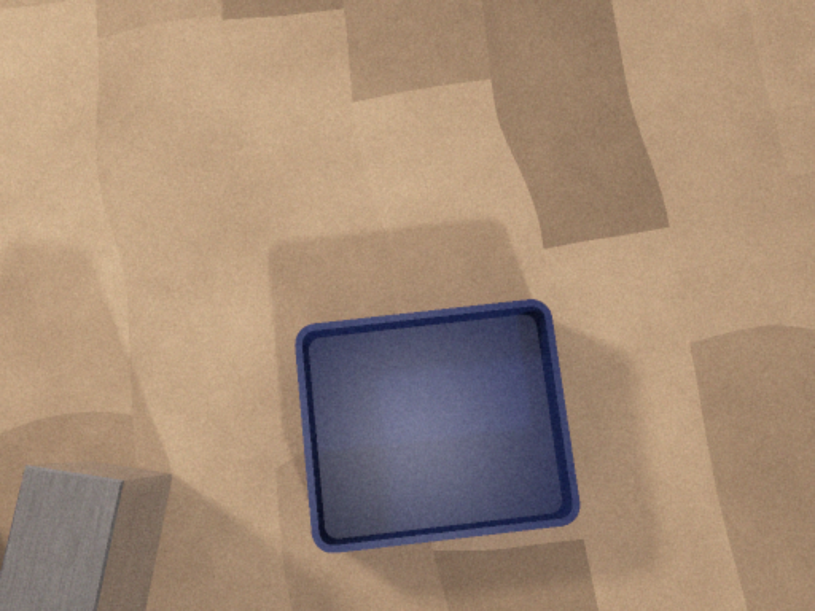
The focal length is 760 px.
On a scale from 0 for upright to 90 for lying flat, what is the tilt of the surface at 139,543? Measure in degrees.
0
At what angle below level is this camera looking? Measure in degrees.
80
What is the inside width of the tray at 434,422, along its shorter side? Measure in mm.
75
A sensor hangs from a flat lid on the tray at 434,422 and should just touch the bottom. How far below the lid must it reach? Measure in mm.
19
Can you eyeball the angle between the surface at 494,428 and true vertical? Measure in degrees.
90
